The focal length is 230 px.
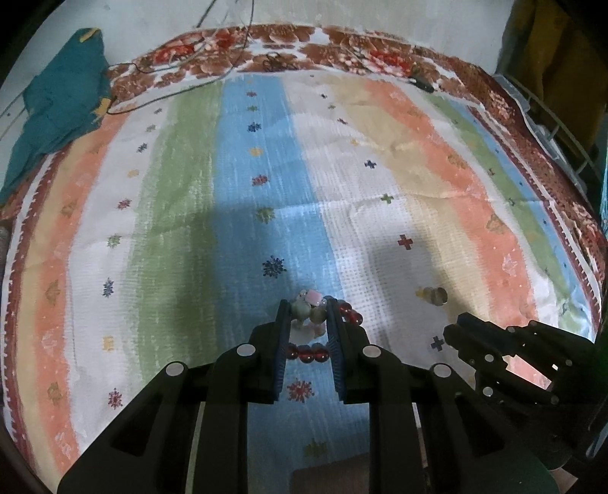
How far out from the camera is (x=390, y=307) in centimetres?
20.8

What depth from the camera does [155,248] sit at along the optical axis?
0.685 feet

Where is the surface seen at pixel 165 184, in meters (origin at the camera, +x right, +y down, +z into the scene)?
(-0.182, -0.085, 0.249)

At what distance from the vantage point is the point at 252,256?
22.1cm

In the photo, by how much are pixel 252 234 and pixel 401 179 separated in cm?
20.6

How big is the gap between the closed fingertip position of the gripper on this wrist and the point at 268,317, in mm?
78

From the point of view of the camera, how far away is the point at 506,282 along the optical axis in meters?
0.24

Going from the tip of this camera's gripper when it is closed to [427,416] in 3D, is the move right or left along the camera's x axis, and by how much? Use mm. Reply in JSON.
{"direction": "right", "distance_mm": 38}

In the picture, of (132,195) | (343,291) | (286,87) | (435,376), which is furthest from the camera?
(286,87)

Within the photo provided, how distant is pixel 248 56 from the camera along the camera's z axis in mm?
450

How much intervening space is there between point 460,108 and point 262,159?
63.3cm

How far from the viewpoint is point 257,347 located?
8.2cm

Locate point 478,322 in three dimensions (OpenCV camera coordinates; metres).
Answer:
(0.130, 0.054, 0.138)

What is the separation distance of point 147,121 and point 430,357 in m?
0.56

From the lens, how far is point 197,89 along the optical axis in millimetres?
366

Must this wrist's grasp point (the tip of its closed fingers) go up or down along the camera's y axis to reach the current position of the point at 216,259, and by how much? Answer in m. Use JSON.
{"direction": "up", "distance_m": 0.026}

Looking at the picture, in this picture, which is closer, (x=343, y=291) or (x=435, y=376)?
(x=435, y=376)

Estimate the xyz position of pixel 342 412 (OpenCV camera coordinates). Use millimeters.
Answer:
(29, 137, 163)

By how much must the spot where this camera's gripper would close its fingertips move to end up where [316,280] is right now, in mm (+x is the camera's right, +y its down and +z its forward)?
(8, -8, 84)

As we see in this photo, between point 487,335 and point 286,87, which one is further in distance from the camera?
point 286,87

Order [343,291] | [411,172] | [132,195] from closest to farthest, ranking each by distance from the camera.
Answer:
[343,291] → [132,195] → [411,172]

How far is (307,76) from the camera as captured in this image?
42.5 centimetres

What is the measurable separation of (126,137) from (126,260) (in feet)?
0.88

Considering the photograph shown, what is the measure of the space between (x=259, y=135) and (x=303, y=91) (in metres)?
0.18

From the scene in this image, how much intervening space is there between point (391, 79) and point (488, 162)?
34.0 centimetres

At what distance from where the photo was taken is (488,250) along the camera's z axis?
25.6 cm

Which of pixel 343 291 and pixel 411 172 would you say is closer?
pixel 343 291
